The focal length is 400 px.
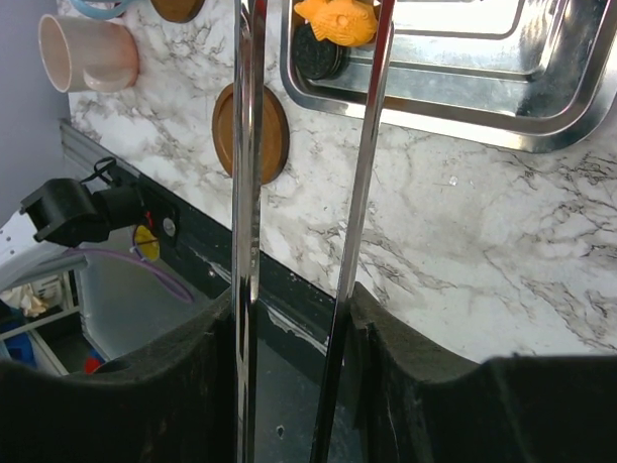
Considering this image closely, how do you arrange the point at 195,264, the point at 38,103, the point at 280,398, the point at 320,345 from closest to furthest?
the point at 320,345, the point at 280,398, the point at 195,264, the point at 38,103

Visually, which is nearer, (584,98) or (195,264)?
(584,98)

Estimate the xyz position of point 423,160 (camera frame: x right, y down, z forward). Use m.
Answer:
(0.091, -0.056, 0.313)

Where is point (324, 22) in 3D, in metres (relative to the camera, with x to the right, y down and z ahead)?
(0.012, -0.158, 0.301)

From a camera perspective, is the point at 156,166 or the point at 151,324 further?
the point at 151,324

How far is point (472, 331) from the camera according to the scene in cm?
32.5

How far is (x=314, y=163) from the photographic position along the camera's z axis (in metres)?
0.385

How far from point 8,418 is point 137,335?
86.0 centimetres

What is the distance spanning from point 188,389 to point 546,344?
0.303 m

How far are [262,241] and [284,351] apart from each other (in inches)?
5.62

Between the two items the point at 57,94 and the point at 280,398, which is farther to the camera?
the point at 57,94

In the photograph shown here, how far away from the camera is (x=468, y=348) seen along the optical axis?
1.090ft

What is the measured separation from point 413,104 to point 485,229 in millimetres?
109

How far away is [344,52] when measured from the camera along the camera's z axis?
33.1 centimetres

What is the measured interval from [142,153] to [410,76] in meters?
0.435

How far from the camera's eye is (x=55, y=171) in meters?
0.793

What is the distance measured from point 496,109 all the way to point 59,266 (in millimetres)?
870

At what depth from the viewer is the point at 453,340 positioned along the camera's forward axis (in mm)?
339

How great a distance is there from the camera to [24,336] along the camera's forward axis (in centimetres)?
239.4

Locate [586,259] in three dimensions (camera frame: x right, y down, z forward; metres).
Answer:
(0.184, 0.019, 0.257)

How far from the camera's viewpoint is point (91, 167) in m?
0.719

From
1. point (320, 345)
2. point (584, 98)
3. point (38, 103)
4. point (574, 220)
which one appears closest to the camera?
point (584, 98)

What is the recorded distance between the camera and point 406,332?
91 millimetres
